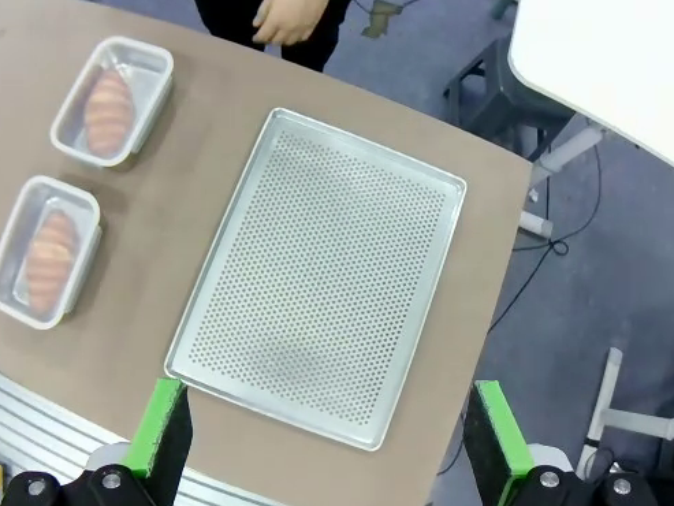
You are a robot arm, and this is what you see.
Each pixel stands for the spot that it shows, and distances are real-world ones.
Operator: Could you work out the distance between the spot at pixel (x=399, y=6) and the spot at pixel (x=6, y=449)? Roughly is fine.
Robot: ~76 inches.
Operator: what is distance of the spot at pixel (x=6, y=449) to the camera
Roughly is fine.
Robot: ~27 inches.
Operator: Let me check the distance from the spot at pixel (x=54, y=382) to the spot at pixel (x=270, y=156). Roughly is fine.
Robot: ~18 inches.
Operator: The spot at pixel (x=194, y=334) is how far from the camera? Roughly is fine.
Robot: ~25 inches.
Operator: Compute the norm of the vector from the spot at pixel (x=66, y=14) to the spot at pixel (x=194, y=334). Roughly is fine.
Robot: ~23 inches.
